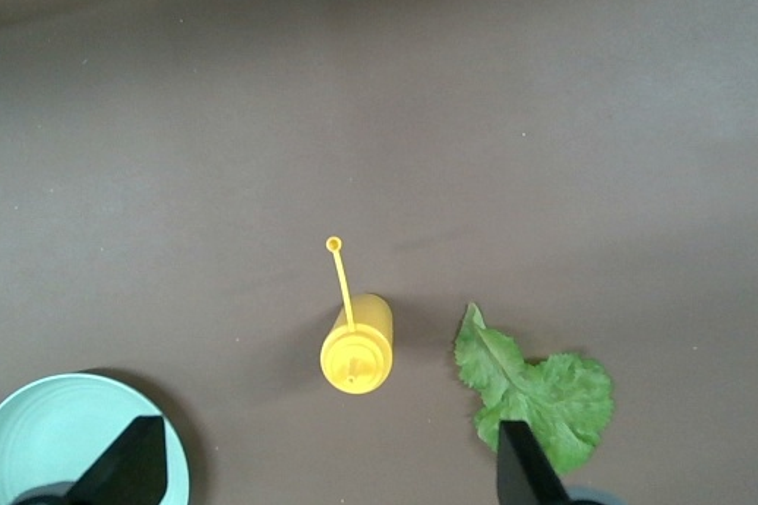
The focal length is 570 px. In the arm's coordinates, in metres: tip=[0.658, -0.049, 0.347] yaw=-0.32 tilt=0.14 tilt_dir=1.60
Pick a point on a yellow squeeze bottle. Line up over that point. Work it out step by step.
Yellow squeeze bottle: pixel (356, 350)
Where the gripper would land: (373, 309)
Gap right in the image ≈ -0.009 m
Gap up in the image ≈ -0.018 m
Image right, in the arm's axes = (cos(yaw), sin(yaw)) = (cos(-0.32), sin(-0.32)) = (0.949, -0.315)
Image up, in the arm's axes = (-sin(yaw), cos(yaw)) = (0.315, 0.949)
Move = gap right * image right + gap up * image up = -0.009 * (0.949, -0.315) + (-0.018) * (0.315, 0.949) = (-0.014, -0.014) m
Target = tip + move = (0.658, -0.049) + (-0.014, -0.014) = (0.644, -0.063) m
Length of the move = sqrt((-0.014)^2 + (-0.014)^2) = 0.01980 m
Lined up before the move (within 0.02 m)? 0.01980 < 0.02, so yes
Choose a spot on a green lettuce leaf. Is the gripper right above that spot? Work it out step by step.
Green lettuce leaf: pixel (537, 400)
Where the gripper would land: (373, 309)
Gap right in the image ≈ 0.140 m
Gap up in the image ≈ -0.091 m
Image right, in the arm's axes = (cos(yaw), sin(yaw)) = (cos(-0.32), sin(-0.32)) = (0.949, -0.315)
Image up, in the arm's axes = (-sin(yaw), cos(yaw)) = (0.315, 0.949)
Move = gap right * image right + gap up * image up = 0.140 * (0.949, -0.315) + (-0.091) * (0.315, 0.949) = (0.104, -0.130) m
Target = tip + move = (0.658, -0.049) + (0.104, -0.130) = (0.762, -0.179) m
Length of the move = sqrt(0.104^2 + (-0.130)^2) = 0.166 m
Lined up (within 0.02 m)? 0.166 >= 0.02, so no
